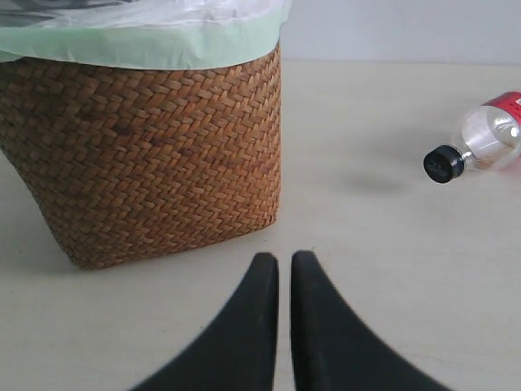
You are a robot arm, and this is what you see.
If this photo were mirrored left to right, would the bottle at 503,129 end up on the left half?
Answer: Yes.
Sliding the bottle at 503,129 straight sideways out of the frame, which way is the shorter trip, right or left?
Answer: Right.
